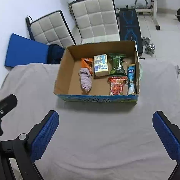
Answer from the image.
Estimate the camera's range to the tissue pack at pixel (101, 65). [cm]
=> Looks like 60 cm.
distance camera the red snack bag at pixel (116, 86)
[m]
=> It's about 0.56 m away.
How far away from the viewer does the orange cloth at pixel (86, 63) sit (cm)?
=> Somewhere near 64 cm.
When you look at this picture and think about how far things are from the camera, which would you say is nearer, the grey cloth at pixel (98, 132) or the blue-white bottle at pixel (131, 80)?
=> The grey cloth is nearer.
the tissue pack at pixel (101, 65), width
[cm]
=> 8 cm wide.
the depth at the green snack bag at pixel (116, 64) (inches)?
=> Roughly 23 in from the viewpoint.
